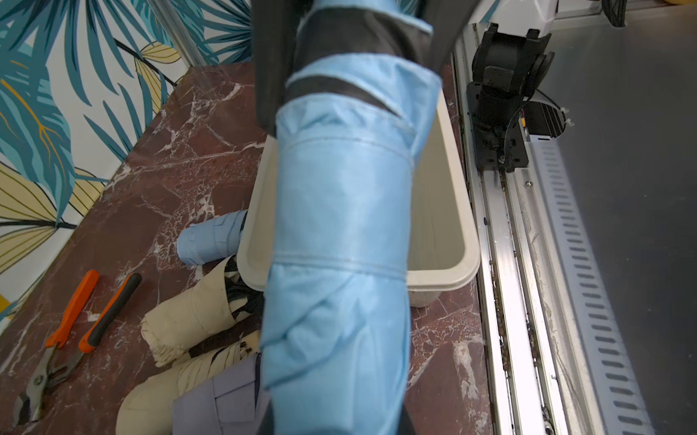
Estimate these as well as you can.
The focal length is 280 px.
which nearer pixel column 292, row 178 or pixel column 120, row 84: pixel column 292, row 178
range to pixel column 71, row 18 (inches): 20.2
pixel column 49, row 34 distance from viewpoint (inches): 18.9
